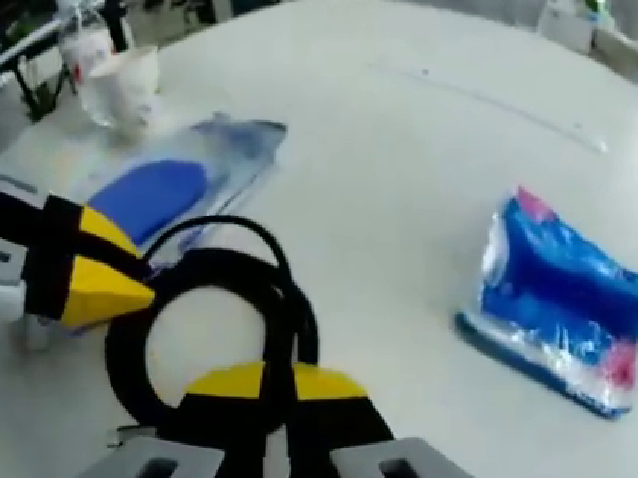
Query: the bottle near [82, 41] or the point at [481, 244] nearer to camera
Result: Of the bottle near [82, 41] and the point at [481, 244], the camera is closer to the point at [481, 244].
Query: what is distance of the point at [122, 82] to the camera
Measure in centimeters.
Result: Along the camera's viewing axis, the point at [122, 82] is 21.2 cm out.
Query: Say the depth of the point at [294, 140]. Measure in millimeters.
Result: The camera is separated from the point at [294, 140] by 248 mm.
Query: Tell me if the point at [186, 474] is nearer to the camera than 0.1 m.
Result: yes
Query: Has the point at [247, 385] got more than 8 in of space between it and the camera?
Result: no
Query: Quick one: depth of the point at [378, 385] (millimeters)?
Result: The camera is separated from the point at [378, 385] by 130 mm.
